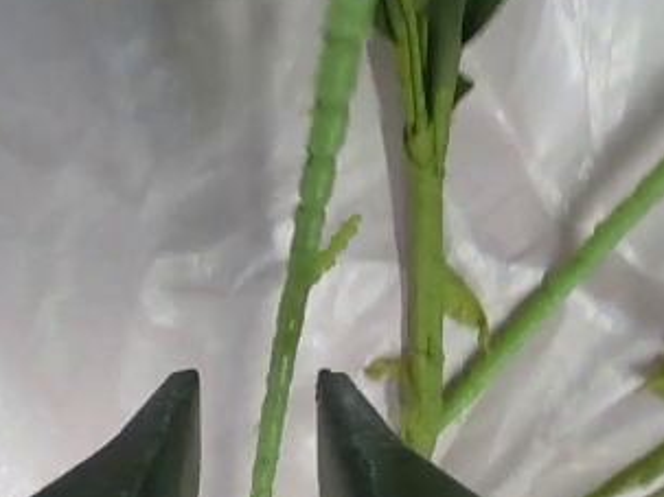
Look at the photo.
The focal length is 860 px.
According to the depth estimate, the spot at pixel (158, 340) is 19.0 centimeters from the camera.
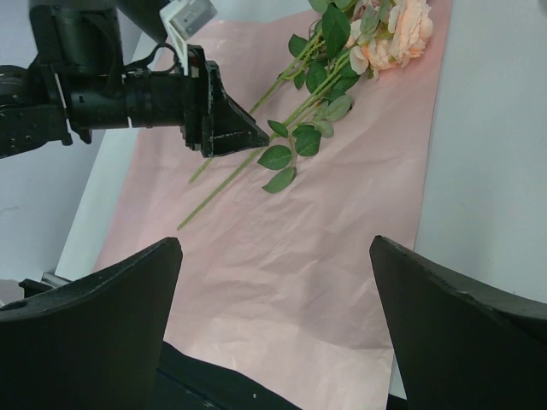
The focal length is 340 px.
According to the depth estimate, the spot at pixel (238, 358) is 37.5 centimeters from the camera.
